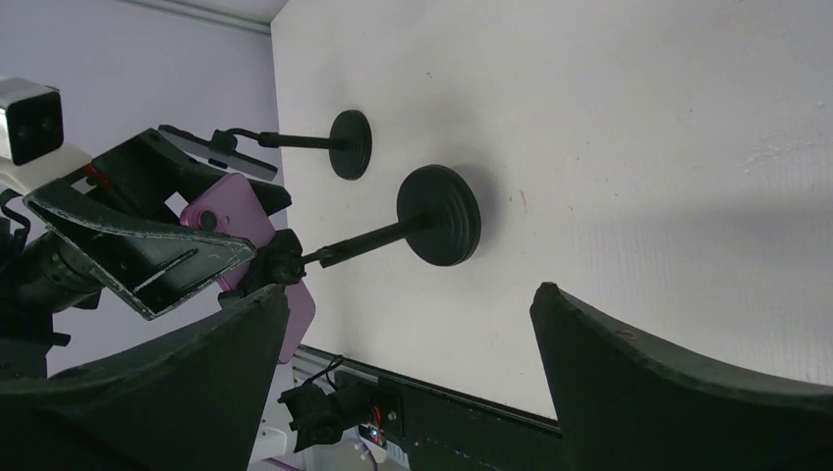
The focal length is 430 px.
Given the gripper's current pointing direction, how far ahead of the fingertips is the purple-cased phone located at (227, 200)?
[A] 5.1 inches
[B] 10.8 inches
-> A
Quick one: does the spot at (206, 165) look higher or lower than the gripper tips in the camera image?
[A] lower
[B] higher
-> B
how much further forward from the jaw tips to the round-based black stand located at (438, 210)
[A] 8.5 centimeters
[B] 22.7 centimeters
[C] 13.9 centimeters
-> B
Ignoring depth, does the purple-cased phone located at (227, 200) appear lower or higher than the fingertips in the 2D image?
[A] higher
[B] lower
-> A
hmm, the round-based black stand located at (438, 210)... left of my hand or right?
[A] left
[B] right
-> B
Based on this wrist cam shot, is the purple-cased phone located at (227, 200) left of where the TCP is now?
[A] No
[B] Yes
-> B
